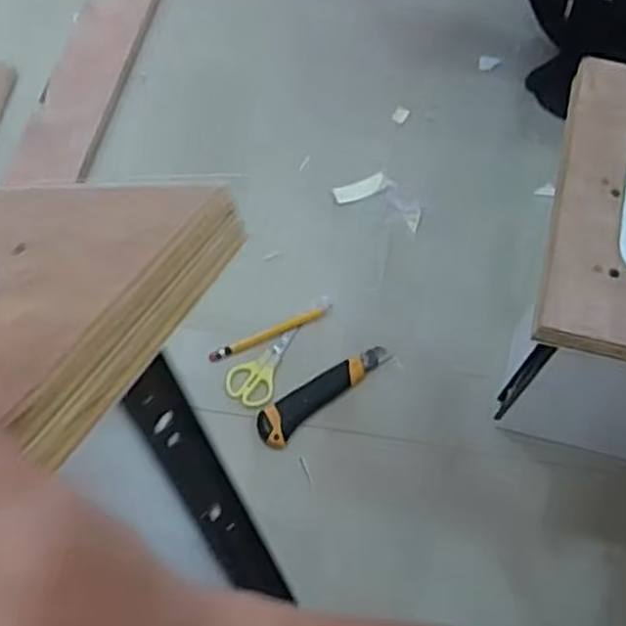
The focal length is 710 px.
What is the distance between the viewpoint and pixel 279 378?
756 mm

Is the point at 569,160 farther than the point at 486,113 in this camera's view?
No

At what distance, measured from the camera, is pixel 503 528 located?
2.284 ft

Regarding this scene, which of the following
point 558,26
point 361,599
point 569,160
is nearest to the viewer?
point 569,160

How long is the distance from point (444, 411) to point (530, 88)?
46.6cm

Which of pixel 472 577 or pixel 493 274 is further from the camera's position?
pixel 493 274

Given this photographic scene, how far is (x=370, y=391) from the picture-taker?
757 millimetres

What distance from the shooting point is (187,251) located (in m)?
0.214

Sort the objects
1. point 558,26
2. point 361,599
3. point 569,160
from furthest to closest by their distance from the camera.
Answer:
1. point 558,26
2. point 361,599
3. point 569,160

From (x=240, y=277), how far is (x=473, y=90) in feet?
1.293

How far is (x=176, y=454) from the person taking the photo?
0.271m

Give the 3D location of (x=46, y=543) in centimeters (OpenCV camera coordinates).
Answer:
(-5.4, 4.7, 13.9)

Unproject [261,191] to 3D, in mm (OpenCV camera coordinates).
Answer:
(-61, -143, 877)

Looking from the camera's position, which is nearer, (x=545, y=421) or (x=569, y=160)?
(x=569, y=160)

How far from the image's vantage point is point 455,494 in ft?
2.340

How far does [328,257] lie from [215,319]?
0.497 feet

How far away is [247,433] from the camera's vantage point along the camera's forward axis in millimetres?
723

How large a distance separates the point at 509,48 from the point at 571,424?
0.529m

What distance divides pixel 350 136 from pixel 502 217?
21.4 centimetres

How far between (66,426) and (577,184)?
1.493ft

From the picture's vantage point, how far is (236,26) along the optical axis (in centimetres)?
100.2

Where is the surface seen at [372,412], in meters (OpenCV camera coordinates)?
(0.064, 0.108, 0.749)

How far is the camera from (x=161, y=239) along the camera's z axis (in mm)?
210
